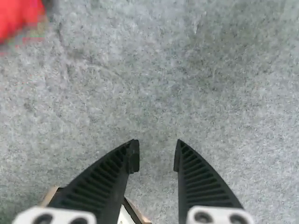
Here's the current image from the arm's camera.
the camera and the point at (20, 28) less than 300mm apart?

yes

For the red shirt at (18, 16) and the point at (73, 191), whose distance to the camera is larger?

The red shirt at (18, 16) is further away.

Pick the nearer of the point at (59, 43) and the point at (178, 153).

Should be the point at (178, 153).

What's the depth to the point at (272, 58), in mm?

The camera is 215mm from the point at (272, 58).

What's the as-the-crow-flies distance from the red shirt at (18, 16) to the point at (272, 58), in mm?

Roughly 241mm in a straight line.

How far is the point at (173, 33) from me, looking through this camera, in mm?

The depth is 201mm.

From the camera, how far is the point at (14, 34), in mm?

The depth is 191mm.

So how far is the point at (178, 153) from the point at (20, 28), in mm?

That's roughly 180mm.

